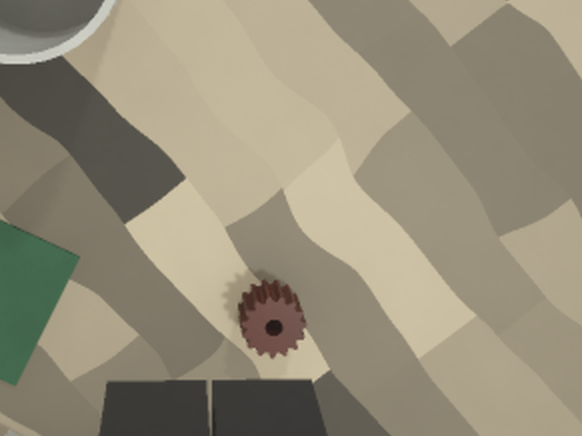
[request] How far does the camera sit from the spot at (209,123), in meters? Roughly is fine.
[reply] 0.40 m
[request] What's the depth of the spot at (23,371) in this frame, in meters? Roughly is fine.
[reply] 0.42 m
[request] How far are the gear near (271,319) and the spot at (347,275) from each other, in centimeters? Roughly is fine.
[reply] 4 cm
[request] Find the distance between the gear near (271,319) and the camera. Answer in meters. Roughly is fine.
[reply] 0.41 m
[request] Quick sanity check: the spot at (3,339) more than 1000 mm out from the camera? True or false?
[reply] False
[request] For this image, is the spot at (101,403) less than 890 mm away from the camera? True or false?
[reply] True
